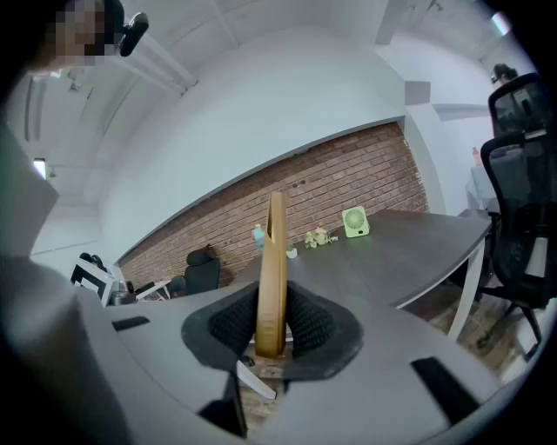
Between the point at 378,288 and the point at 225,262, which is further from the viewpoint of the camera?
the point at 225,262

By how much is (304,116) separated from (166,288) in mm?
2477

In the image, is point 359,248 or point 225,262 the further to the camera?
point 225,262

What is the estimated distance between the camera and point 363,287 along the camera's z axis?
32.0cm

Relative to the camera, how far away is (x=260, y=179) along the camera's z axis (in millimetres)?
1078

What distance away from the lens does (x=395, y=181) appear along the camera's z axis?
863 millimetres

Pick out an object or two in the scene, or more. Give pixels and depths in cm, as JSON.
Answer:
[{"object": "calculator", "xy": [271, 279], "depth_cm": 8.9}]

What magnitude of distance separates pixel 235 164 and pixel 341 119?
34.51 inches

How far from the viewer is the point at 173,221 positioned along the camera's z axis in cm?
131.9

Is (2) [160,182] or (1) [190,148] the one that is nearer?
(1) [190,148]

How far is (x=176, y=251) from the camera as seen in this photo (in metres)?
1.37

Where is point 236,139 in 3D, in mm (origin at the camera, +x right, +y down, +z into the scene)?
(-327, -637, 932)

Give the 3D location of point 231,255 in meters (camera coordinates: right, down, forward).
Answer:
(-0.446, 0.350, 1.207)

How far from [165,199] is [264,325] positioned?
1610 mm

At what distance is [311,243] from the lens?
0.83 meters

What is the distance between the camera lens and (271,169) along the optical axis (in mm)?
1051

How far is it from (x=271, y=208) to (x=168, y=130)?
179.8 centimetres

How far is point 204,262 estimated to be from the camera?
1.09 m
